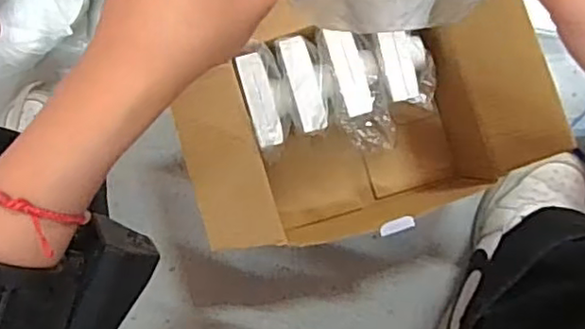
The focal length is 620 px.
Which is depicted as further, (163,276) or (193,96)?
(163,276)

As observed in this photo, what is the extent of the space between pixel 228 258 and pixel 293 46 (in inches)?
8.81

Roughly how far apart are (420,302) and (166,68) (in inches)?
19.94

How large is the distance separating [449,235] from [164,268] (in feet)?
0.939

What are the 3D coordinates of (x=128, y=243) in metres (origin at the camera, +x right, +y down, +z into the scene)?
(-0.069, 0.033, 0.250)

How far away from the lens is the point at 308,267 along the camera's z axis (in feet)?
2.105

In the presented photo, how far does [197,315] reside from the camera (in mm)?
626

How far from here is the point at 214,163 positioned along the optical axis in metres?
0.539

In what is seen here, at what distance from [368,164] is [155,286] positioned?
249 millimetres

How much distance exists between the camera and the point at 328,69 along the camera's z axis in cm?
55.6

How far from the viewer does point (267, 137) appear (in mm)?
546

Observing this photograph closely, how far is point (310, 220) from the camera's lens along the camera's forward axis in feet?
2.118

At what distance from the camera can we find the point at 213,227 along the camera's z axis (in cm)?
54.2

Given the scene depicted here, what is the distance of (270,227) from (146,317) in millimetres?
179

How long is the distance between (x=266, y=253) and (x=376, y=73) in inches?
8.29

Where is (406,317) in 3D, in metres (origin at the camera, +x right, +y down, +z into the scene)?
(0.103, 0.148, 0.651)

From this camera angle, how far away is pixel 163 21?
200 millimetres

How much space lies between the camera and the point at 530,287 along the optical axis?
0.503 meters

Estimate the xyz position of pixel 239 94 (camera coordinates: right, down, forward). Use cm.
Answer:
(-5.0, -6.2, 54.2)
